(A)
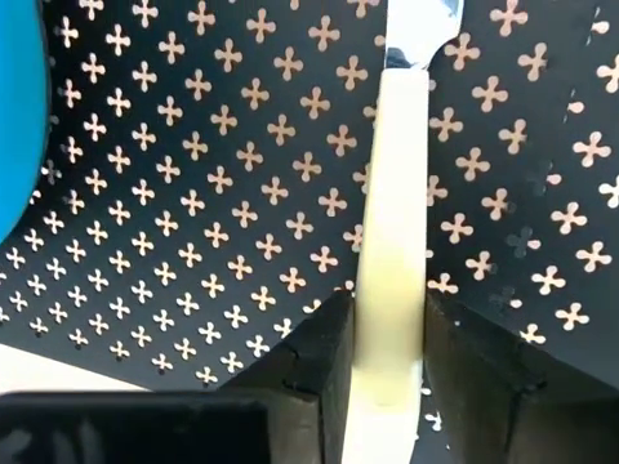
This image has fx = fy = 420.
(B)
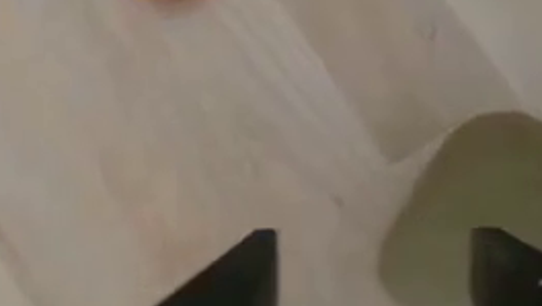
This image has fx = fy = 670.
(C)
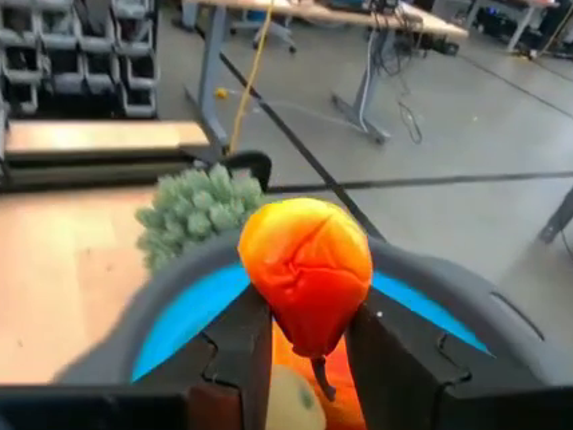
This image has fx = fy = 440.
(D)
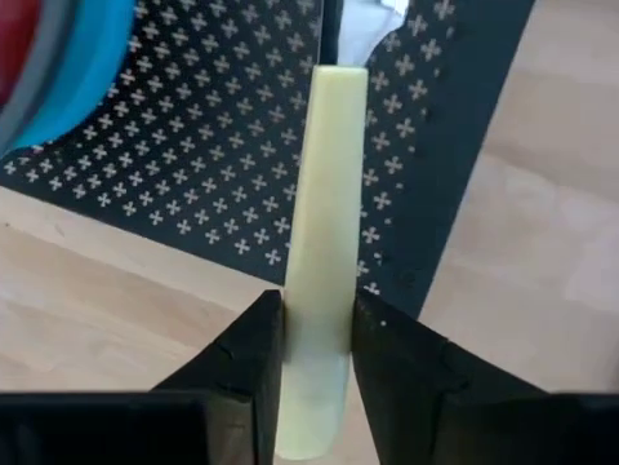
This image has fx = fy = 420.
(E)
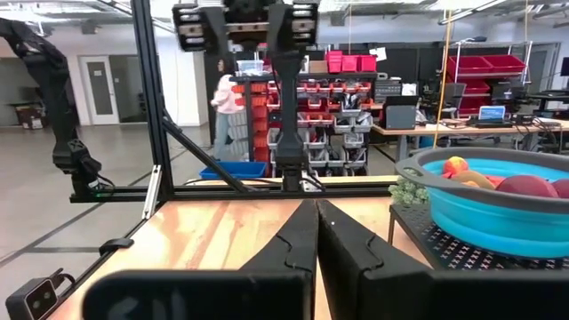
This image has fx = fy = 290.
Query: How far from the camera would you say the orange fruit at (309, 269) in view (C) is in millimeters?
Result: 90 millimetres
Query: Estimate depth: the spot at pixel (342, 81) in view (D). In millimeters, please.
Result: 94 millimetres
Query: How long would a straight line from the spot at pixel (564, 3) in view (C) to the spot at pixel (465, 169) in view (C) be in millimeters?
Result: 4557 millimetres
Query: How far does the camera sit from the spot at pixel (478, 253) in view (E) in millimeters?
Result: 303 millimetres
